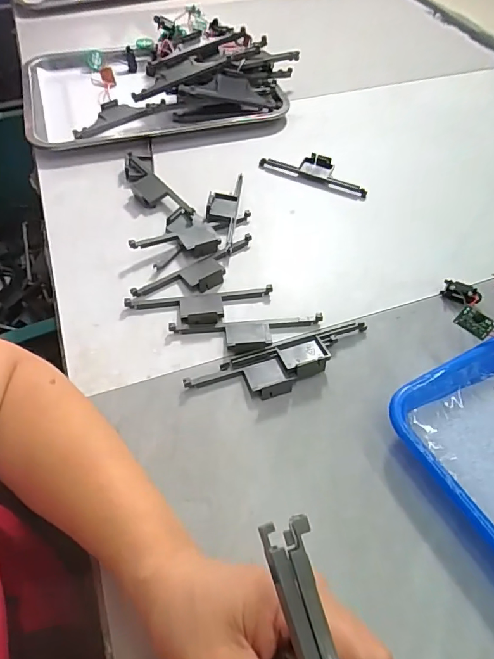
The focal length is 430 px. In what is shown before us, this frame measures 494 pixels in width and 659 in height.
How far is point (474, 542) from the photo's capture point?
0.973ft

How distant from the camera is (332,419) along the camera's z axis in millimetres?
347

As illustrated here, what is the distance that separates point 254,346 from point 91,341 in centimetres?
14.6

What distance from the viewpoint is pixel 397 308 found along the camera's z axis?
0.422 metres

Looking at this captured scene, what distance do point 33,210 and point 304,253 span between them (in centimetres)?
66.7

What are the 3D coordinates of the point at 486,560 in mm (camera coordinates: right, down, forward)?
(161, 155, 290)

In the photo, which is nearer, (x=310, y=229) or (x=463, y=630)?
(x=463, y=630)

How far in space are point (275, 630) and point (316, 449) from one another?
16.7 centimetres

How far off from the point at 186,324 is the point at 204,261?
0.081 meters

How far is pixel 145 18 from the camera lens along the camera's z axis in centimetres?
86.1

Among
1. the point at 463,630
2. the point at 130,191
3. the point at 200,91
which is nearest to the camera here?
the point at 463,630

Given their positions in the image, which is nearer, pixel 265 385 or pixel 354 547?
pixel 354 547

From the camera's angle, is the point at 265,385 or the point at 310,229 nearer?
the point at 265,385

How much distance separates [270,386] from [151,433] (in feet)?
0.331

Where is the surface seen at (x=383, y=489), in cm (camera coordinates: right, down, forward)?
(10.0, 11.7, 31.6)

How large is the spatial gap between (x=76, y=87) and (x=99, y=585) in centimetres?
69.6

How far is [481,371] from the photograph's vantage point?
14.29 inches

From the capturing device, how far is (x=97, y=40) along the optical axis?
80.8cm

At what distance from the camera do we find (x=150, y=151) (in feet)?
1.812

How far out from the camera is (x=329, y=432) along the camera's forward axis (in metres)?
0.341

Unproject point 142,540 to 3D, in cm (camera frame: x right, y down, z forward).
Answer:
(-5.6, 11.2, 22.9)

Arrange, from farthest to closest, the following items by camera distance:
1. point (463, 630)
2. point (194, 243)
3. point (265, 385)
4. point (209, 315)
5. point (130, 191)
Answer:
point (130, 191), point (194, 243), point (209, 315), point (265, 385), point (463, 630)

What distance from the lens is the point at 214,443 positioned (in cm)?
33.3
